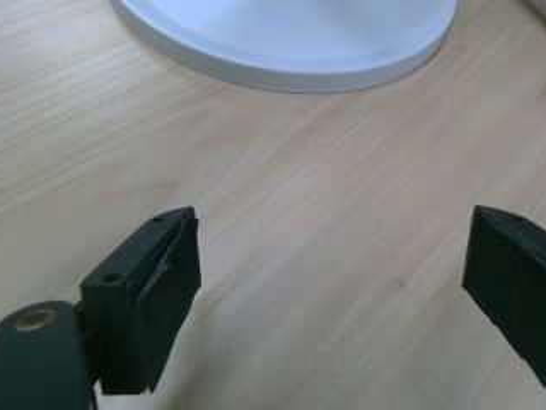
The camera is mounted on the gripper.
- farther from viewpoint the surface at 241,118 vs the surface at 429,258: surface at 241,118
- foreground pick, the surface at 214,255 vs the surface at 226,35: surface at 214,255
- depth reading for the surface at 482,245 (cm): 8.6
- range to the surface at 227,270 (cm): 13.4
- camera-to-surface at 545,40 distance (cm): 21.9
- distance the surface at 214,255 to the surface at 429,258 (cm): 8.3
